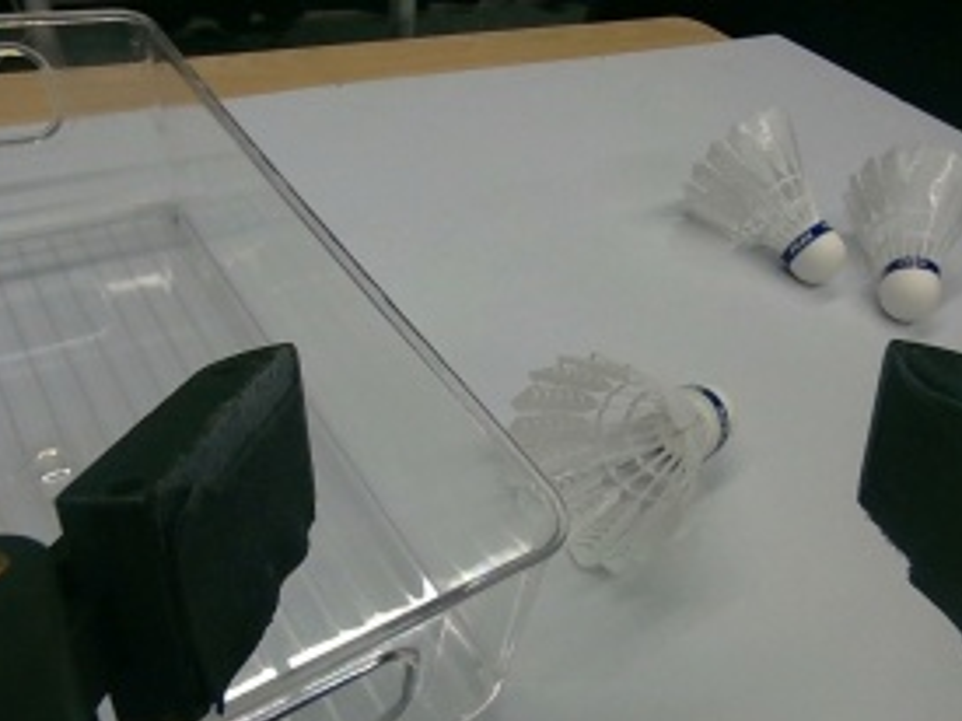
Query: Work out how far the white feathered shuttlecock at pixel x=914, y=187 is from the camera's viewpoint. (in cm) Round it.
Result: 36 centimetres
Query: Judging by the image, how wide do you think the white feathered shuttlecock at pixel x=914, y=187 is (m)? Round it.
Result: 0.05 metres
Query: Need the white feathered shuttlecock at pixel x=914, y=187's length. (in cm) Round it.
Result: 7 centimetres
